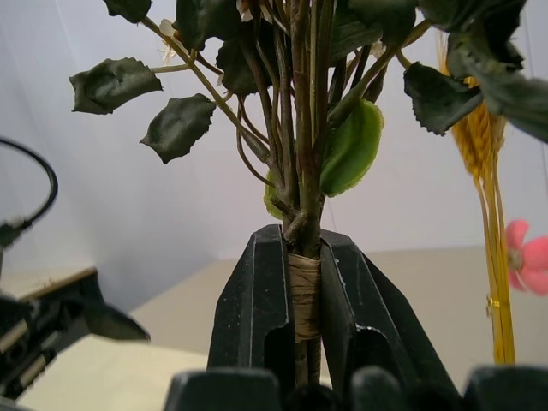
What's the z-distance of point (323, 89) from the camera (metres)? Format: JSON
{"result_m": 0.086}
Estimate the camera's range to the wrapped stems at (304, 292). Give it in metres. Format: JSON
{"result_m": 0.083}
How far does point (542, 98) lie from the point of view of this shot (metres)? Format: JSON
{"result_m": 0.072}
Distance from point (309, 206) to point (515, 12) (metres)? Format: JSON
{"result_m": 0.063}
Estimate how far from the lens point (515, 12) is. Give it in metres. Format: JSON
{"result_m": 0.073}
